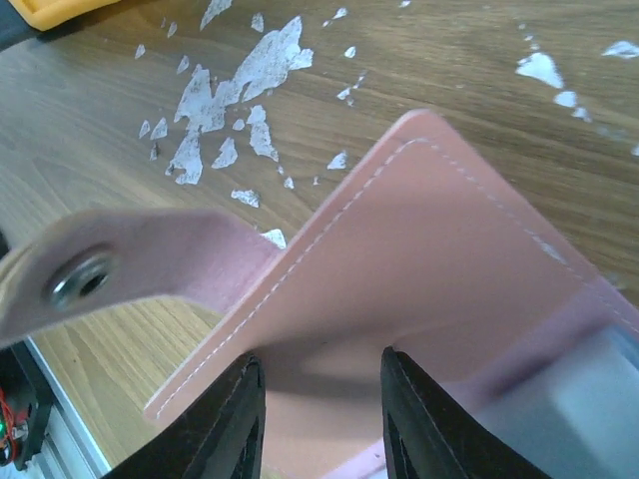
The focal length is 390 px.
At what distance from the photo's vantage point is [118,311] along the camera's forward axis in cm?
24.0

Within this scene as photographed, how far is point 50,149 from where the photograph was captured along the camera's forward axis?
0.320 meters

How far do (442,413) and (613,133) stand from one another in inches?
3.40

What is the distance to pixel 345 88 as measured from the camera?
5.87 inches

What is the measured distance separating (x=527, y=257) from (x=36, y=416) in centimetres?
35.0

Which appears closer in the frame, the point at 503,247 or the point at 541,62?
the point at 503,247

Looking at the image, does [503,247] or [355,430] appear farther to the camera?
[355,430]

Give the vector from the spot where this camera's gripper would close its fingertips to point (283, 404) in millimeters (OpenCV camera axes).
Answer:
(-11, 10, 7)

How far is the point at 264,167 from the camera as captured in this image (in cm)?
17.2

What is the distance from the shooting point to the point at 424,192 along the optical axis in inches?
2.94

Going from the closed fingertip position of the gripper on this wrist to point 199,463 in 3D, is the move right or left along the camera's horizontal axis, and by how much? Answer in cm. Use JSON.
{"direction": "left", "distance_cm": 1.8}

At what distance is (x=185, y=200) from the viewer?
0.205 m

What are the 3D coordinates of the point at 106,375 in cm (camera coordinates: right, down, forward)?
(-13.6, 8.5, 24.5)

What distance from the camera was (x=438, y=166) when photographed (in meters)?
0.072

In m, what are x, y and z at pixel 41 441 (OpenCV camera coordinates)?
(-0.215, 0.154, 0.297)

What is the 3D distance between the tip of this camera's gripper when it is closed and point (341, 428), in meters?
0.025

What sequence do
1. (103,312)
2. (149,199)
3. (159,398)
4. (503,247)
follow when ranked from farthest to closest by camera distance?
1. (103,312)
2. (149,199)
3. (159,398)
4. (503,247)

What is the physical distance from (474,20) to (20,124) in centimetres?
41.6

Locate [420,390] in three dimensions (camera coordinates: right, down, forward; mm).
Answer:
(18, 28, 72)

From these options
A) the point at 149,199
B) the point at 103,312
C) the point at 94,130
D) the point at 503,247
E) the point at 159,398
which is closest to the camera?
the point at 503,247

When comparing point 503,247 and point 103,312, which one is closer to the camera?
point 503,247

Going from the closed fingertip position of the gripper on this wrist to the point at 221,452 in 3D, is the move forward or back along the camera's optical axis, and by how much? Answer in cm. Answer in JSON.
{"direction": "back", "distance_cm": 3.0}

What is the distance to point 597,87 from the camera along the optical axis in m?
0.102

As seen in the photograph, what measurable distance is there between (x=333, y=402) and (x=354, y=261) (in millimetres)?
44

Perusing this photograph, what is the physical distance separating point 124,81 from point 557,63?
24.8cm

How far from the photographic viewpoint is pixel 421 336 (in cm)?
9.2

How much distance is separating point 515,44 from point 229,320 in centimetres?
11.2
